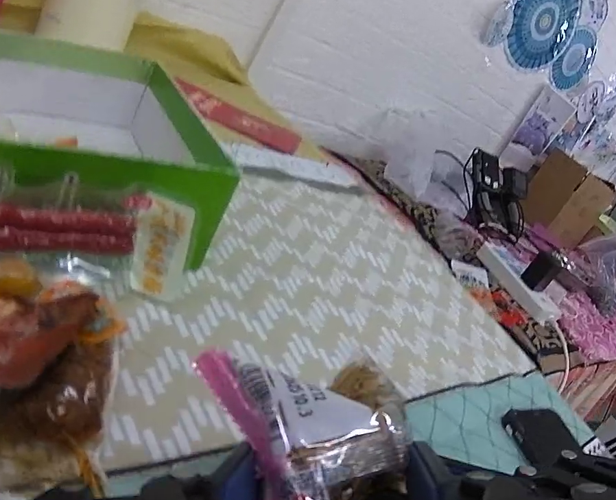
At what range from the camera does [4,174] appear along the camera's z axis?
20.4cm

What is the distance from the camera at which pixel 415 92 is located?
1.103m

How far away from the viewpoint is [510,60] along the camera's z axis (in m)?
1.184

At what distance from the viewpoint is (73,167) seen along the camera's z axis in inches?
8.85

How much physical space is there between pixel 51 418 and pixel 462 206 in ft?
3.353

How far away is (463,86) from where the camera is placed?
3.822ft

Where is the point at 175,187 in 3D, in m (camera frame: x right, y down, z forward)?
(-0.070, -0.034, 0.263)

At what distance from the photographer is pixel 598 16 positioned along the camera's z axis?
1.219 meters

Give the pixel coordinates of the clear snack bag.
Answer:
(331, 450)

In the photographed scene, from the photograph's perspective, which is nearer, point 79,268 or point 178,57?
point 79,268

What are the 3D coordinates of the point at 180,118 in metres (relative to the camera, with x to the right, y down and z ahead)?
(-0.093, -0.097, 0.357)

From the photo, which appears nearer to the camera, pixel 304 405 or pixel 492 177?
pixel 304 405

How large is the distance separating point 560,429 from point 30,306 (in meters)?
0.363

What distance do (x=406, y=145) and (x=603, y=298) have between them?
2.129 ft

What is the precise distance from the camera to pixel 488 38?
3.594ft

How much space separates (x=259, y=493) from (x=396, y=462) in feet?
0.135

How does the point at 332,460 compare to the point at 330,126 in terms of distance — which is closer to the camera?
the point at 332,460

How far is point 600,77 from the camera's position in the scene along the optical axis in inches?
56.21
